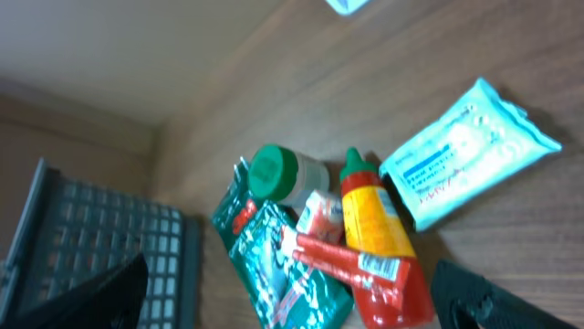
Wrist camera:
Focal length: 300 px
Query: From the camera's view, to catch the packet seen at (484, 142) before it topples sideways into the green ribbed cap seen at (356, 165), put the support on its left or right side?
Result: left
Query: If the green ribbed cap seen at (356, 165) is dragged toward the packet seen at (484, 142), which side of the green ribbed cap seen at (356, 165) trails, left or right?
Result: left
